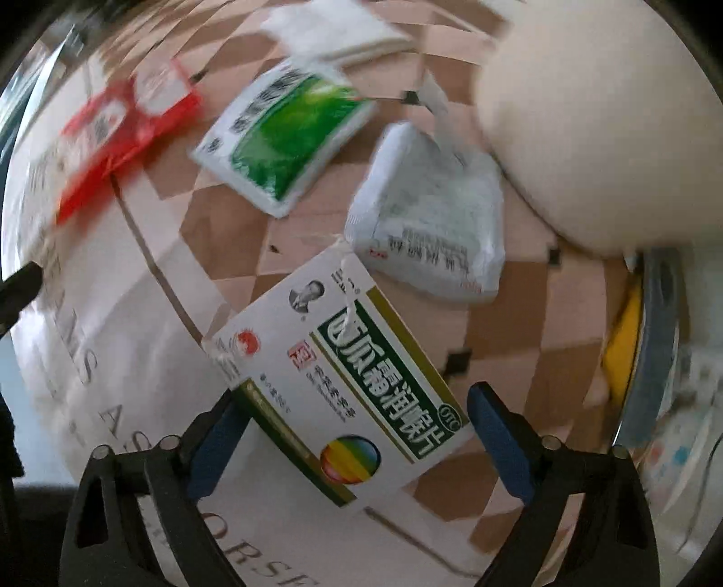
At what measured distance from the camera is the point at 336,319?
94 millimetres

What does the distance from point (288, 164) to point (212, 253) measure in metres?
0.049

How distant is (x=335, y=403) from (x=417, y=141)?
0.348 ft

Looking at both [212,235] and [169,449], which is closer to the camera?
[169,449]

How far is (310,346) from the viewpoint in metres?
0.093

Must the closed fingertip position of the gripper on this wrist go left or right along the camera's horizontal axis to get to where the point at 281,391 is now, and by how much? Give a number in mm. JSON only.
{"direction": "left", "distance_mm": 29}

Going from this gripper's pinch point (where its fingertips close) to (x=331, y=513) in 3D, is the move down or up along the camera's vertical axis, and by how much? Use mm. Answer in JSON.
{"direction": "down", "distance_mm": 62}

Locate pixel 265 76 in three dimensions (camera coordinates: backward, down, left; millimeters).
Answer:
(-102, -120, 49)

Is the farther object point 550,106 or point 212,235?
point 212,235

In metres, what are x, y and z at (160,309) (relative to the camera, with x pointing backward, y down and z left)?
(-0.102, 0.001, 0.090)

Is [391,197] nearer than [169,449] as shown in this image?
No

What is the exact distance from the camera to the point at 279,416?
3.64 inches

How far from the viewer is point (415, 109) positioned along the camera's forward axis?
0.356 ft

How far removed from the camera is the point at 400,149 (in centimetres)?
9.4

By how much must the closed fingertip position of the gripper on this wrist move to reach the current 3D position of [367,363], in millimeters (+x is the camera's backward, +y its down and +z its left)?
(34, -17, -1)

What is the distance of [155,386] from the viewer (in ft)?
0.334

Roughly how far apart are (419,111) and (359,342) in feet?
0.364

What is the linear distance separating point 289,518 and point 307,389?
7.7 centimetres

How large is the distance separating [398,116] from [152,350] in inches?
6.22

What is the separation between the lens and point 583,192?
7.7 cm

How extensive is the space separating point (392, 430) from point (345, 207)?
88 mm

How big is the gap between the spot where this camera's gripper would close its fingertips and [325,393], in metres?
0.039

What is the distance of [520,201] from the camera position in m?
0.111

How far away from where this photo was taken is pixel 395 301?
0.108m

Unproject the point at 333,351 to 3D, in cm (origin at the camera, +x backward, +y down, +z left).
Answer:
(-9.4, 1.5, 0.9)
